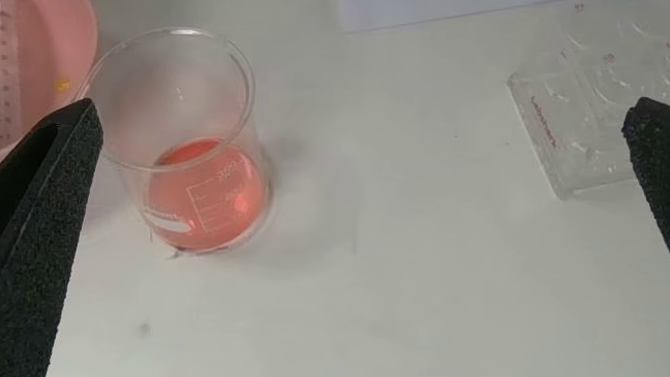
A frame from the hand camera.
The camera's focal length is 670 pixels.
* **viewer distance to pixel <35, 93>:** 421 mm
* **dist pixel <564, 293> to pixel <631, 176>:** 87 mm
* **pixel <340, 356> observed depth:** 358 mm
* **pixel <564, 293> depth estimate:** 373 mm
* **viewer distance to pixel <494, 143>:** 413 mm
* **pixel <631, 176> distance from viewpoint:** 401 mm
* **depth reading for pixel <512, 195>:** 398 mm
